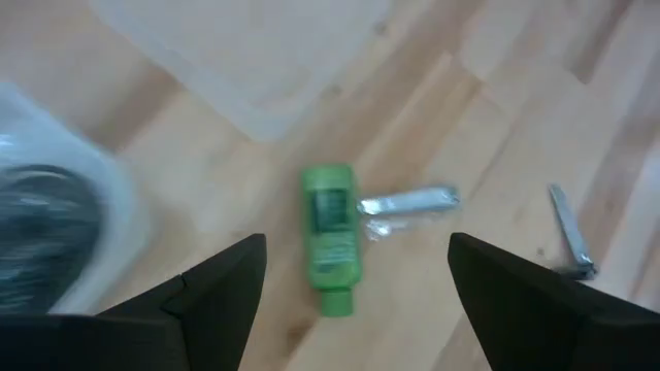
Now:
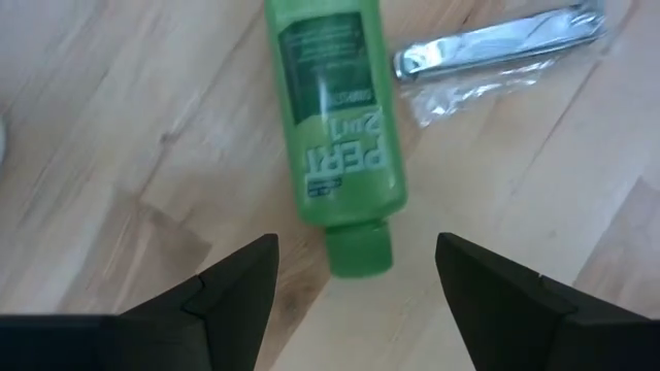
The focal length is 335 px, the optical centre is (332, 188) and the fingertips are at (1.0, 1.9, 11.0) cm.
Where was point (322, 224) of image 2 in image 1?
[320, 286]
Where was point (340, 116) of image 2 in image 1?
[335, 235]
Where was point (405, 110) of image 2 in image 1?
[363, 231]
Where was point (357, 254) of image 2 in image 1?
[337, 304]
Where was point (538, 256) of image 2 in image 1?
[430, 319]
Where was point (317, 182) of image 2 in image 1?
[322, 265]
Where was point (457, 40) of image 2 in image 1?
[389, 198]
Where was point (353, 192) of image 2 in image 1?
[338, 271]
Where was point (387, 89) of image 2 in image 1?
[355, 221]
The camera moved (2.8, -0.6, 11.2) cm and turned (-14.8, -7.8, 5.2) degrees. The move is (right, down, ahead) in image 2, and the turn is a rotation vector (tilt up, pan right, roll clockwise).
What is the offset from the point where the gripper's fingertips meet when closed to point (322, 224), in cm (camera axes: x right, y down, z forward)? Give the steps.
In image 1: (320, 286)
Lens distortion: small
Without the rotation = (320, 286) rotated by (14.8, 7.8, -5.2) degrees = (370, 196)
Disparity in x = 370 - 322 = 48 px
Pixels from centre = 370 - 332 = 38 px
Depth = (focal length * move right - pixels from centre * move ahead) / disparity = (335 * 2.8 - 38 * 11.2) / 48 = (938 - 425.6) / 48 = 512.4 / 48 = 10.7 cm
Right of the camera = (x - centre x) * depth / focal length = (322 - 332) * 10.7 / 335 = -0.3 cm
Down from the camera = (y - centre y) * depth / focal length = (224 - 188) * 10.7 / 335 = 1.1 cm
Offset = (right, down, depth) - fingertips = (-0.3, 1.1, 10.7) - (1.0, 1.9, 11.0) = (-1.3, -0.8, -0.3) cm
Is that point where the fingertips would close? yes
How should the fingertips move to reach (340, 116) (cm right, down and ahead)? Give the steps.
In image 1: (335, 235)
Lens distortion: small
Without the rotation = (335, 235) rotated by (14.8, 7.8, -5.2) degrees = (381, 145)
Disparity in x = 381 - 340 = 41 px
Pixels from centre = 381 - 332 = 49 px
Depth = (focal length * move right - pixels from centre * move ahead) / disparity = (335 * 2.8 - 49 * 11.2) / 41 = (938 - 548.8) / 41 = 389.2 / 41 = 9.5 cm
Right of the camera = (x - centre x) * depth / focal length = (340 - 332) * 9.5 / 335 = 0.2 cm
Down from the camera = (y - centre y) * depth / focal length = (116 - 188) * 9.5 / 335 = -2.0 cm
Offset = (right, down, depth) - fingertips = (0.2, -2.0, 9.5) - (1.0, 1.9, 11.0) = (-0.8, -3.9, -1.5) cm
Is that point where the fingertips would close? no
